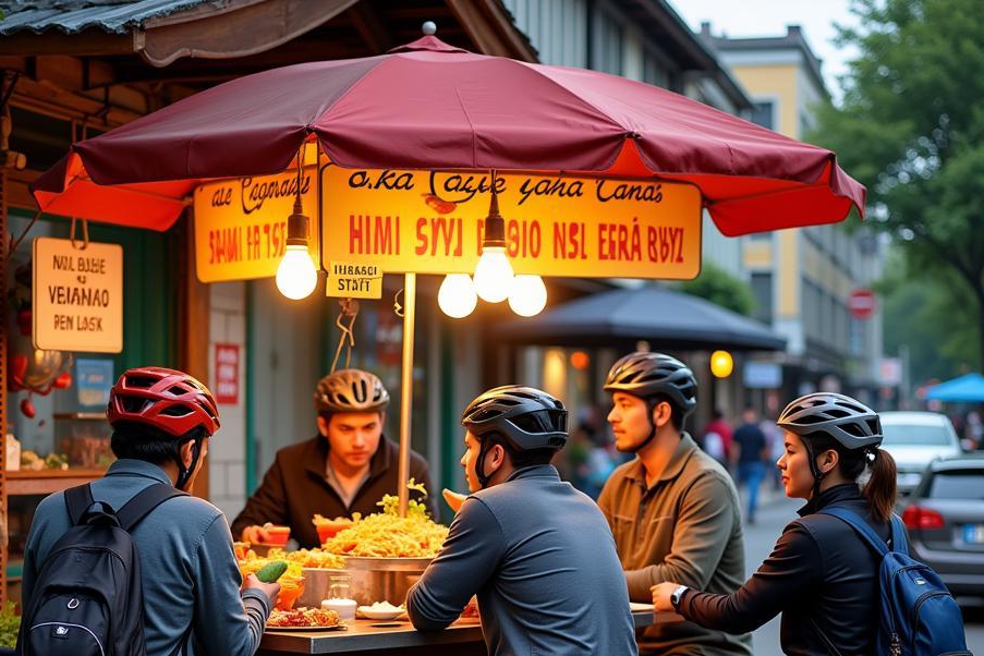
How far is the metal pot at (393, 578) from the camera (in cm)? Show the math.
Edge pixels: (345, 559), (431, 560)
Physical size ≈ 30.1 cm
Size in pixels = √((431 - 345)² + (560 - 559)²) = 86 px
Focal length ≈ 1770 px
Depth = focal length · physical size / size in pixels = 1770 · 30.1 / 86 = 619.5 cm
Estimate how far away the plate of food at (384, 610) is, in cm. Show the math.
Edge pixels: (356, 610), (406, 612)
Physical size ≈ 16.9 cm
Size in pixels = √((406 - 356)² + (612 - 610)²) = 50 px
Depth = focal length · physical size / size in pixels = 1770 · 16.9 / 50 = 598.3 cm
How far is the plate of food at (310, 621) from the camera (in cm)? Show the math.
Edge pixels: (266, 622), (342, 622)
Physical size ≈ 24.9 cm
Size in pixels = 342 - 266 = 76 px
Depth = focal length · physical size / size in pixels = 1770 · 24.9 / 76 = 579.9 cm
